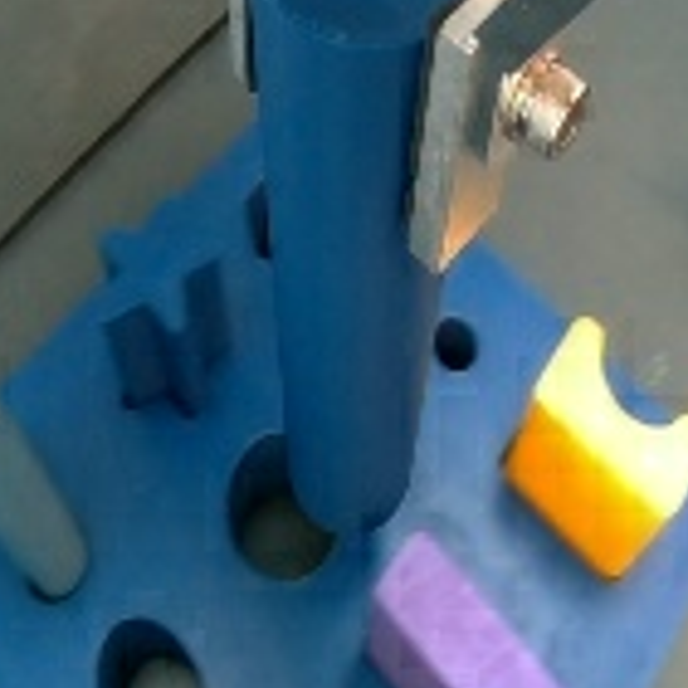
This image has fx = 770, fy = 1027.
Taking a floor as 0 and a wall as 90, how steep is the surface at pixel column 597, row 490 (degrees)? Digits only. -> 90
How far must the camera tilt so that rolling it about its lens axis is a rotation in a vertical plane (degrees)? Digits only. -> 62
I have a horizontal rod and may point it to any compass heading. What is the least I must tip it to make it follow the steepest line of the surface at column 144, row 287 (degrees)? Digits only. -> 3
